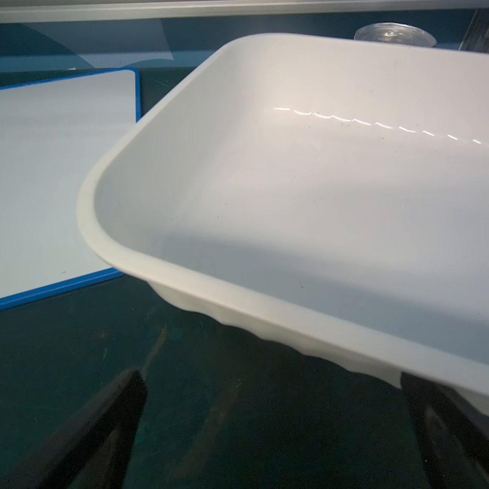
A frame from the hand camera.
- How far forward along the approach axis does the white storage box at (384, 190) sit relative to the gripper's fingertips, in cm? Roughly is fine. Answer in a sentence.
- Only counting the approach direction, the white storage box at (384, 190) is forward of the fingertip plane by 15 cm.
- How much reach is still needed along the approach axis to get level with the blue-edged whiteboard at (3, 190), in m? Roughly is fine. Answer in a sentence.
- Only counting the approach direction, the blue-edged whiteboard at (3, 190) is forward of the fingertip plane by 0.16 m.
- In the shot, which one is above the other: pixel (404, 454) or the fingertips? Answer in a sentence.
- The fingertips appear above pixel (404, 454) in the shot.
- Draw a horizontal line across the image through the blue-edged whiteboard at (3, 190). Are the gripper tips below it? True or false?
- True.
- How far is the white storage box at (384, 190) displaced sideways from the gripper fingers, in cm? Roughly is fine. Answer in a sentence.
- The left/right displacement of the white storage box at (384, 190) relative to the tool tip is 9 cm right.
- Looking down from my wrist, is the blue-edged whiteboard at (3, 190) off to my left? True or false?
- true
